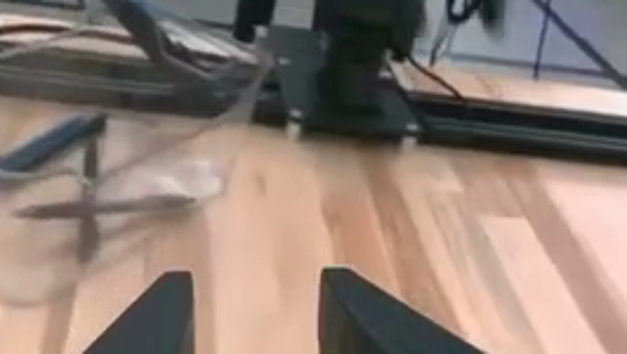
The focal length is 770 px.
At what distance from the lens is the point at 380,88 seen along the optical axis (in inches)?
29.56

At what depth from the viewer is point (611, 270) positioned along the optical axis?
642 mm

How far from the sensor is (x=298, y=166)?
669mm

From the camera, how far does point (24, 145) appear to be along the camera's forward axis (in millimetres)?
587

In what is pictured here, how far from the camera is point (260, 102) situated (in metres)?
0.710

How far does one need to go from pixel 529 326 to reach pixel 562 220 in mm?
158

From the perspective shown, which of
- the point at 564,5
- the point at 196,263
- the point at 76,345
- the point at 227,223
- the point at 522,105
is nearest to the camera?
the point at 76,345

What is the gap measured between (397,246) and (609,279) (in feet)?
0.537

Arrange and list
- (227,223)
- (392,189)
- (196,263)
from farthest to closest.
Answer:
(392,189), (227,223), (196,263)

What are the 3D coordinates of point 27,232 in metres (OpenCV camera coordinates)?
(-0.196, 0.038, 0.502)

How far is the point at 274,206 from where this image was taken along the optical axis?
609mm

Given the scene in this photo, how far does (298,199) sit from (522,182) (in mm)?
223

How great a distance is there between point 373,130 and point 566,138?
20.5cm

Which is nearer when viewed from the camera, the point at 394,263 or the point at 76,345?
the point at 76,345

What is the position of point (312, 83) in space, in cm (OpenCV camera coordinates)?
(-0.4, -8.9, 74.4)

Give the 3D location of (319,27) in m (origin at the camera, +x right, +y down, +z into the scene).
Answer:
(0.003, -0.136, 0.707)

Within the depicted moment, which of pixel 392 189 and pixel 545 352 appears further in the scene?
pixel 392 189

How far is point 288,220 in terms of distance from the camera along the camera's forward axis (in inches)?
23.54

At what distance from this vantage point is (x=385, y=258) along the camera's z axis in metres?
0.585

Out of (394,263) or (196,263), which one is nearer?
(196,263)

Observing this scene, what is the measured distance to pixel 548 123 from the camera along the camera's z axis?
2.662 feet

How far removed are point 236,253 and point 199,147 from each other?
0.265ft

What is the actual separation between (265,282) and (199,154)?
0.341 ft
